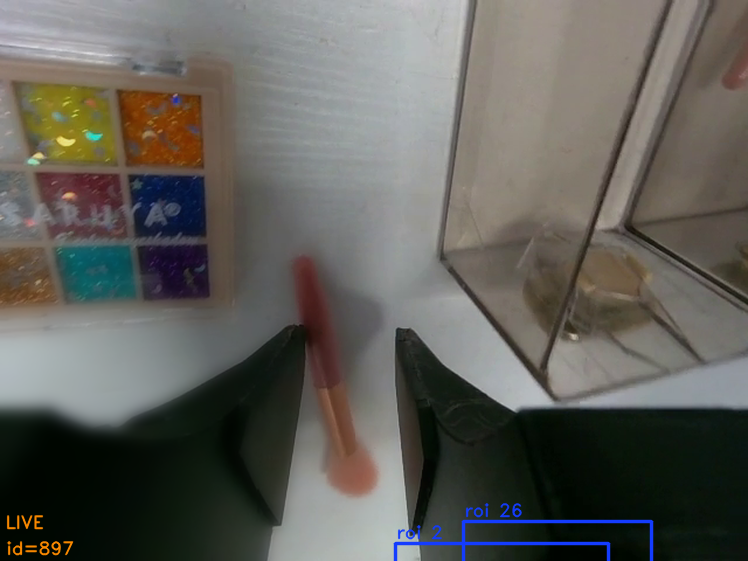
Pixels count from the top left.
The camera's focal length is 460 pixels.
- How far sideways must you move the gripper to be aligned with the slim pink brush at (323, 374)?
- Left 1.0 cm.
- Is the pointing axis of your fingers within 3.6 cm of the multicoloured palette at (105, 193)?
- No.
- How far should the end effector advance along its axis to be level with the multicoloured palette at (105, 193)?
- 0.5 cm.
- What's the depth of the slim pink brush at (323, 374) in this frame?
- 16.4 cm.
